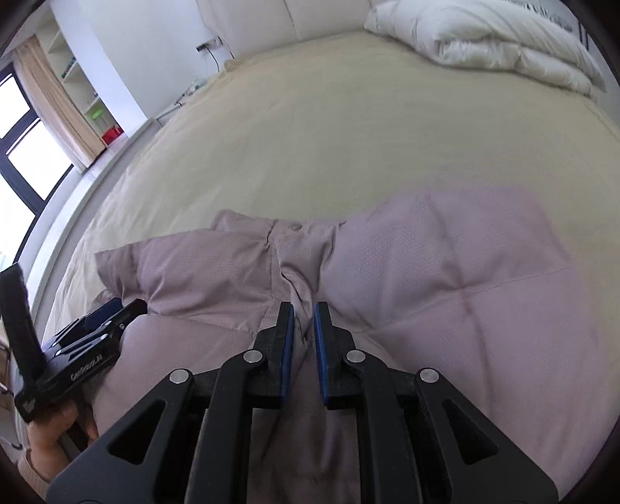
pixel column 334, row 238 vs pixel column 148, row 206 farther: pixel column 148, row 206
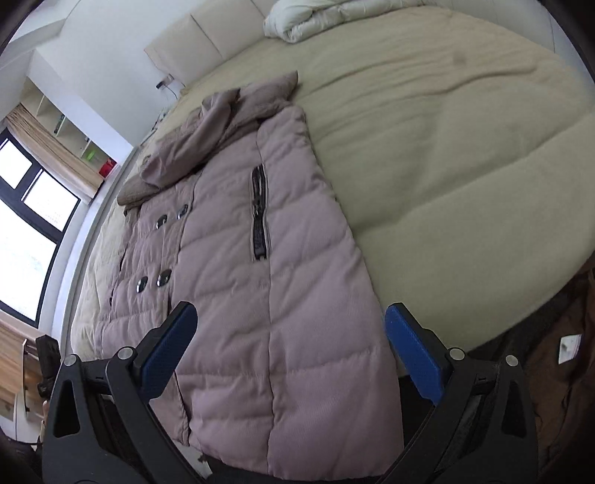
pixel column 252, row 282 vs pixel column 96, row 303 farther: pixel column 96, row 303
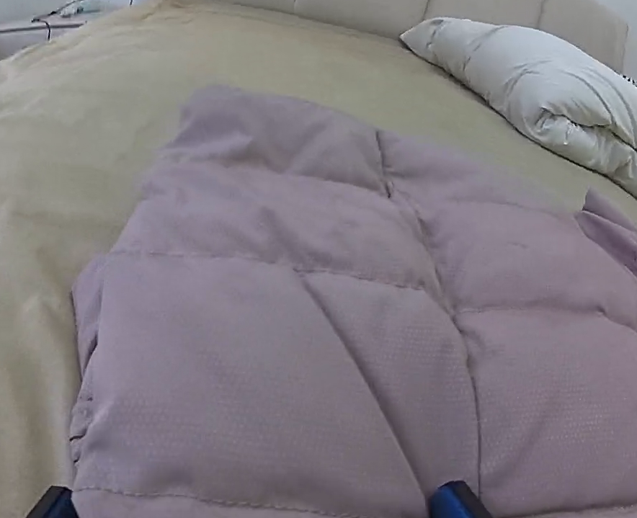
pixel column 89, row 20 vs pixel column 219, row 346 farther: pixel column 89, row 20
